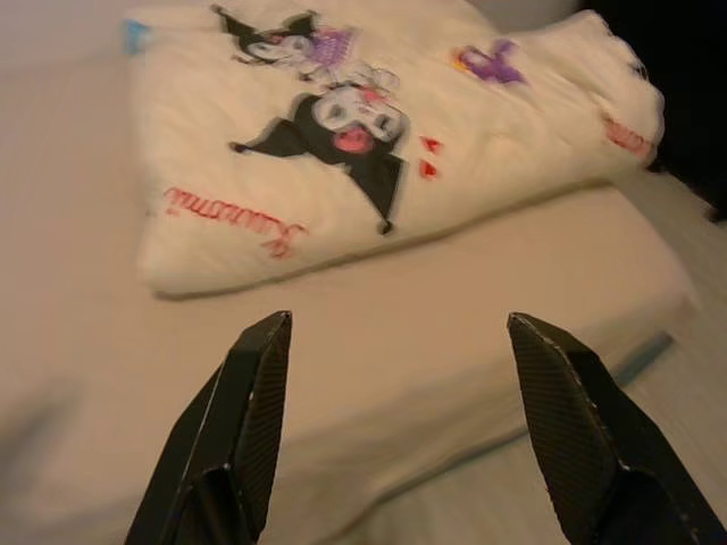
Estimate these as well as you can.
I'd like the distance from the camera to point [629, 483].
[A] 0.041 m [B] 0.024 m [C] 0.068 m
C
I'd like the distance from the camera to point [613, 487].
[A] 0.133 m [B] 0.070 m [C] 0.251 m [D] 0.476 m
B
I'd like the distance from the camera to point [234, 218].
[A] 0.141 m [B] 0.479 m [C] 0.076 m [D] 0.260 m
B
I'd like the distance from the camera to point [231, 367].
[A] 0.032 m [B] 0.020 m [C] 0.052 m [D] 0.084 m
D
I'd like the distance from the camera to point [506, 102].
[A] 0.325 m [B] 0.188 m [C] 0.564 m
C
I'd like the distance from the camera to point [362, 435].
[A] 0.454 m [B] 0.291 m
A
